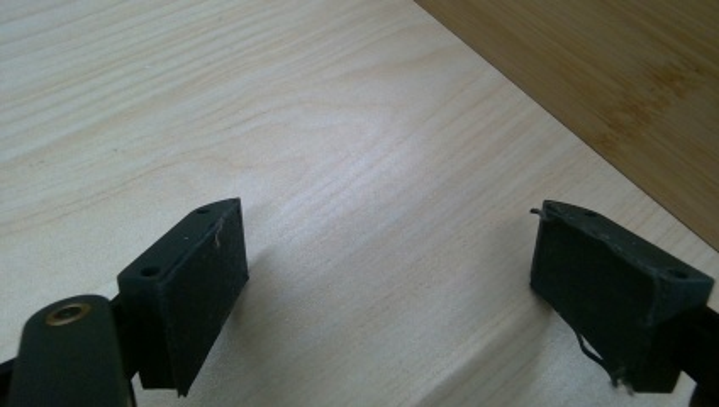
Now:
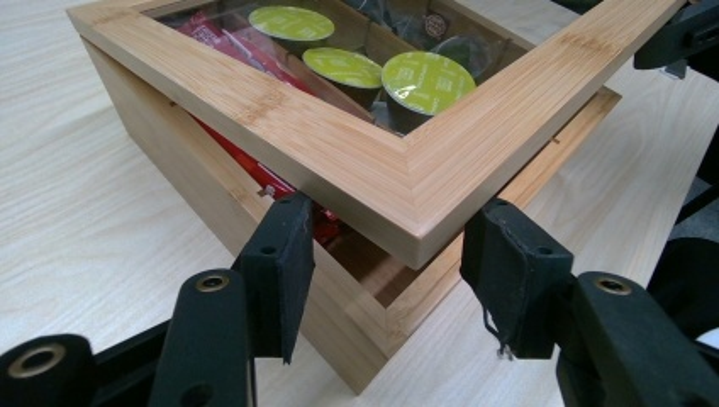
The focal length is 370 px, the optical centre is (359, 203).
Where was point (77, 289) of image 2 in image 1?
[332, 147]
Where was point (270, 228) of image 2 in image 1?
on the gripper
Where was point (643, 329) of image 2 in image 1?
on the gripper
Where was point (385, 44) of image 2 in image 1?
out of view
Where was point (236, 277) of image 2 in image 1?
on the gripper
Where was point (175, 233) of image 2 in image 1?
[460, 83]
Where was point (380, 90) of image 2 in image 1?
out of view
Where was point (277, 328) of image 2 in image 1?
on the gripper
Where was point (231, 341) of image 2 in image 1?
on the gripper
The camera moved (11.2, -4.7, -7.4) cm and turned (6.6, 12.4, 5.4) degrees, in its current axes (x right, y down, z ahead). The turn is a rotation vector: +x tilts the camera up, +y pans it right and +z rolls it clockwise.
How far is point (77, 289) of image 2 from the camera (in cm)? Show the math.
Same point in image 1: (332, 147)
Lens distortion: small
Without the rotation = (332, 147) rotated by (-6.6, -12.4, -5.4) degrees = (246, 195)
Disparity in x = 246 - 77 = 169 px
Pixels from centre = 246 - 359 = -113 px
Depth = (focal length · move right - pixels from centre · move ahead) / disparity = (370 · 11.2 - (-113) · (-7.4)) / 169 = (4144 - 836.2) / 169 = 3307.8 / 169 = 19.6 cm
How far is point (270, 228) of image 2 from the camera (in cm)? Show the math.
Same point in image 1: it moves with the camera, so can't triangulate
Estimated depth ≈ 8.1 cm
